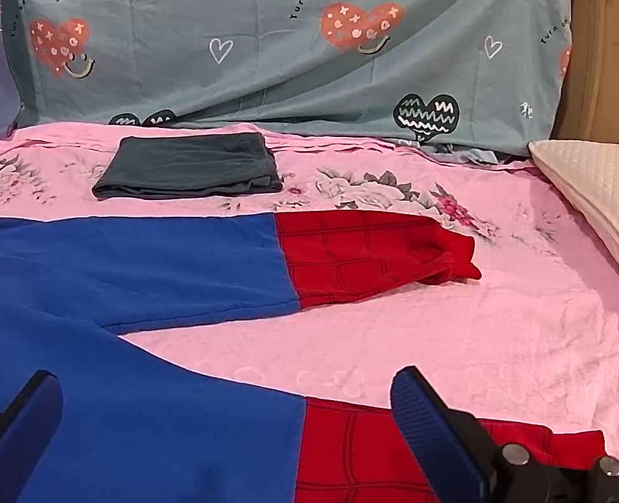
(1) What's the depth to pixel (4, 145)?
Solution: Approximately 23.3 inches.
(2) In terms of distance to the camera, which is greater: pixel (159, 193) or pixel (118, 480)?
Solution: Pixel (159, 193).
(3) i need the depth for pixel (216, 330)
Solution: Approximately 12.2 inches.
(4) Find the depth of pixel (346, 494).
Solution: Approximately 7.4 inches.
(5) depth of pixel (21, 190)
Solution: Approximately 19.0 inches.
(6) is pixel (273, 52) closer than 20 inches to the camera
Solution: No.
